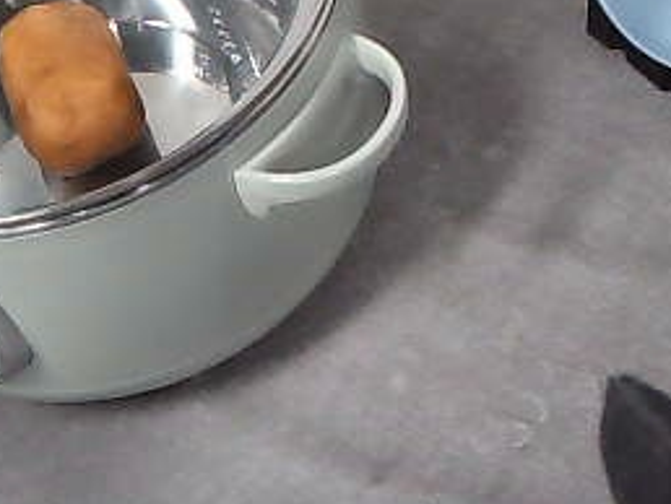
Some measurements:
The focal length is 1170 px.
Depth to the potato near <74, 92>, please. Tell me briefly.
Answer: I'd say 45 cm.
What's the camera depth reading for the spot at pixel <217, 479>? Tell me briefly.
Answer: I'd estimate 46 cm.
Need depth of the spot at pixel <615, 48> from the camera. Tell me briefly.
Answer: The camera is 55 cm from the spot at pixel <615, 48>.
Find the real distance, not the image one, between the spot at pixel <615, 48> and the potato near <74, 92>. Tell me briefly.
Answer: It comes to 25 cm.
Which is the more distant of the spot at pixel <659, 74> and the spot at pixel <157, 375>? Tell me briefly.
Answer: The spot at pixel <659, 74> is further.
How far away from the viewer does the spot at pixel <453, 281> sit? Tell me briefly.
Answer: It's about 49 cm away.
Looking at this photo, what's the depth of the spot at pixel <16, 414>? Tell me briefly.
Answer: The camera is 48 cm from the spot at pixel <16, 414>.
